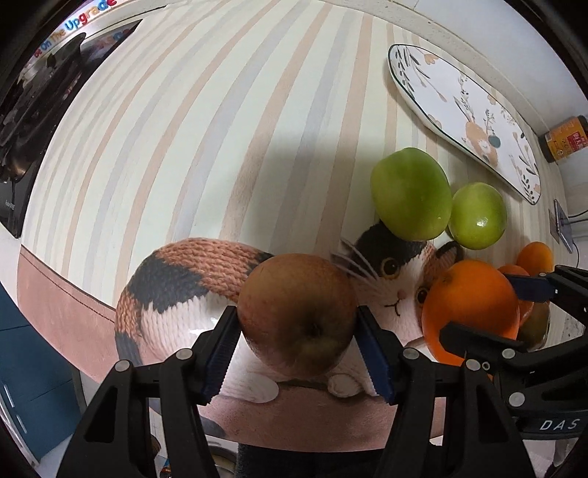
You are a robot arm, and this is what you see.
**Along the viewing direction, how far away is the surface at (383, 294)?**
The camera is 17.0 cm from the surface at (383, 294).

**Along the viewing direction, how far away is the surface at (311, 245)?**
The camera is 16.8 cm from the surface at (311, 245).

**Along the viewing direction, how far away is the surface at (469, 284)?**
The camera is 11.5 cm from the surface at (469, 284).

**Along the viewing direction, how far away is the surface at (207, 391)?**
The camera is 6.3 cm from the surface at (207, 391).

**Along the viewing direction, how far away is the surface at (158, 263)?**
The camera is 15.6 cm from the surface at (158, 263).

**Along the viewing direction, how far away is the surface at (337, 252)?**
The camera is 17.0 cm from the surface at (337, 252).

